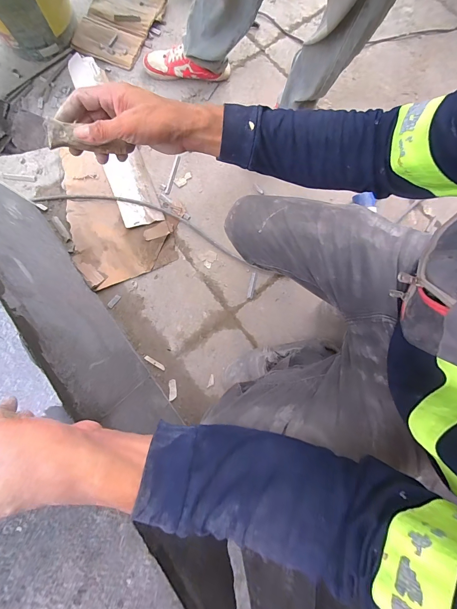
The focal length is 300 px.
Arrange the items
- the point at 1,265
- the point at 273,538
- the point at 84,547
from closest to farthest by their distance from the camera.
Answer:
the point at 273,538
the point at 84,547
the point at 1,265

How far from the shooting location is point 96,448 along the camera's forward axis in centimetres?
25.9

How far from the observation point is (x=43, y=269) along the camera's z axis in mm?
565

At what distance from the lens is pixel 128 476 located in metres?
0.257

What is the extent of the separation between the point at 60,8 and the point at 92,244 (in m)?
0.750

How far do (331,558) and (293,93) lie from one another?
2.851 ft

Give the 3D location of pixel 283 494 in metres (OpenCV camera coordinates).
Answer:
(0.044, 0.154, 0.288)

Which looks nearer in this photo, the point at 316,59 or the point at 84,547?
the point at 84,547

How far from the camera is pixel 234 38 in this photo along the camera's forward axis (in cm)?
66.0

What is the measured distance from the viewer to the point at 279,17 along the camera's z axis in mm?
892

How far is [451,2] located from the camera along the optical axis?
0.913 metres

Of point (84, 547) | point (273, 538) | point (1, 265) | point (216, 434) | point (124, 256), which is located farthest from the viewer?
point (124, 256)

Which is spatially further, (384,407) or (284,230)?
(284,230)

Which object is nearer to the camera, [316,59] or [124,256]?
[316,59]

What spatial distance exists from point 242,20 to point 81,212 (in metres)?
0.648

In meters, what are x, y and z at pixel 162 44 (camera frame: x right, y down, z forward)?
(-0.225, -0.894, 0.867)

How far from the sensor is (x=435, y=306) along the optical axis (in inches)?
10.90

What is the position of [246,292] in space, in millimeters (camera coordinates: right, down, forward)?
(44, -44, 808)

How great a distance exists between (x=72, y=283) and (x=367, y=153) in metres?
0.647

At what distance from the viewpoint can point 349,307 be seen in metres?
0.485

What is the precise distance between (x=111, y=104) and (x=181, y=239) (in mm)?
519

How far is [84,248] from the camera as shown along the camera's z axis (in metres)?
0.788

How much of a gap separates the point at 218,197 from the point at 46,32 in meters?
0.751
